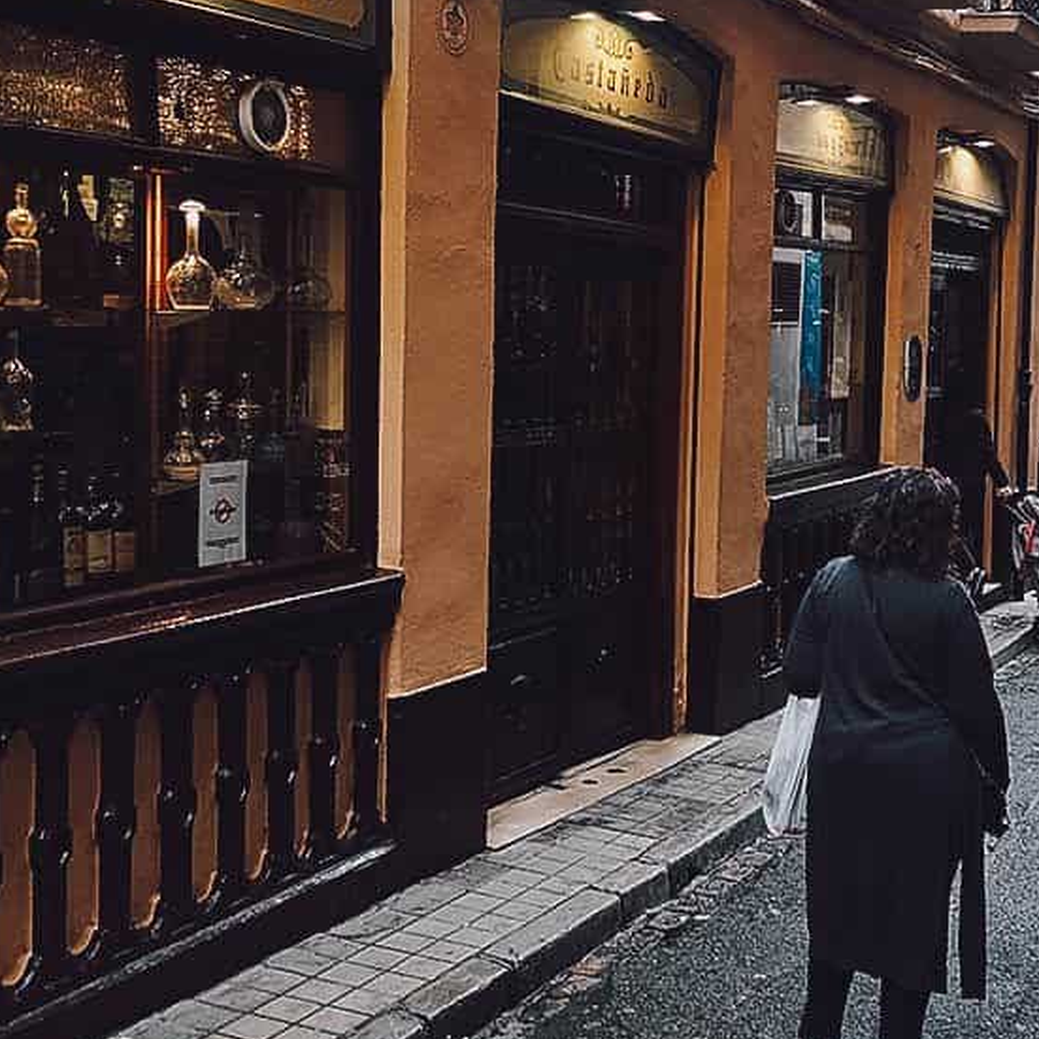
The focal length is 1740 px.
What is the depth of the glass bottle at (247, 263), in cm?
644.9
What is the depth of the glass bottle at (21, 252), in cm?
556.6
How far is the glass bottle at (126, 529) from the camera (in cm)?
591.0
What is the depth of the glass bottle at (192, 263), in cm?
621.9
